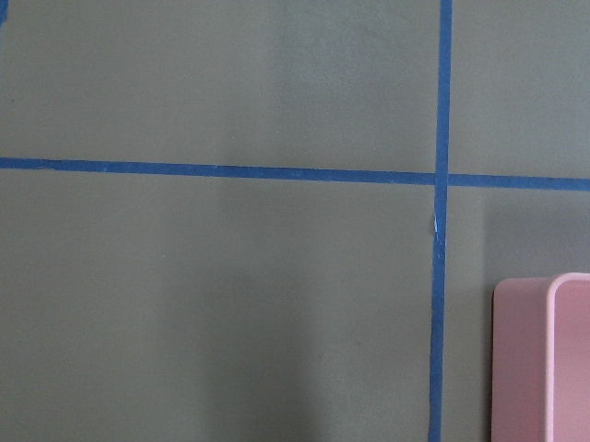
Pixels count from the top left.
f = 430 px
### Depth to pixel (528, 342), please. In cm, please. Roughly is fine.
27 cm

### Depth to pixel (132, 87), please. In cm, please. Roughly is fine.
38 cm

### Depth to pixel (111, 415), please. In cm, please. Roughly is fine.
35 cm

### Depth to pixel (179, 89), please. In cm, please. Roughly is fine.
37 cm

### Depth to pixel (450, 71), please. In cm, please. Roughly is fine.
36 cm

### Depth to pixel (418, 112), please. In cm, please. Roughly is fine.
36 cm

